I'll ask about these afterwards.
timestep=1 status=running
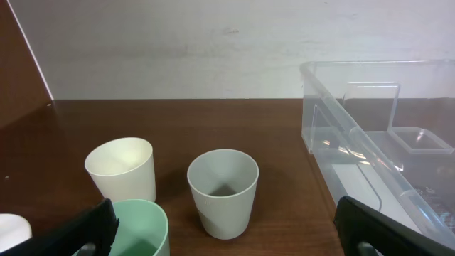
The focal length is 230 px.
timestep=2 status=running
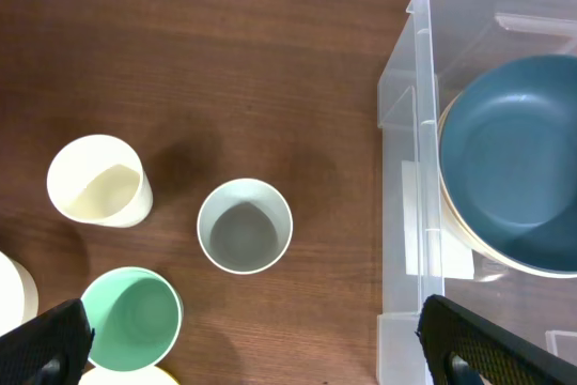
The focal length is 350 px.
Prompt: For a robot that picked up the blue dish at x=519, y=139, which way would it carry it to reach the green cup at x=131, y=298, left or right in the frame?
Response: left

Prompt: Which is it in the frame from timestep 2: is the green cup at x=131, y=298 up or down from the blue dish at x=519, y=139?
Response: down

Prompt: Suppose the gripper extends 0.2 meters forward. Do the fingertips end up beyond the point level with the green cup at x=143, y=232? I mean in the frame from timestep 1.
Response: yes

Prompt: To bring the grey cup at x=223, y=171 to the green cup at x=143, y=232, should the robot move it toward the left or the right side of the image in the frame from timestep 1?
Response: left

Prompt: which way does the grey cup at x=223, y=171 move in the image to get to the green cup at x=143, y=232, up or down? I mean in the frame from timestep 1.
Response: down

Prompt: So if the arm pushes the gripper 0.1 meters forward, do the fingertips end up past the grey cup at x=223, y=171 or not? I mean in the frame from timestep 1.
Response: no

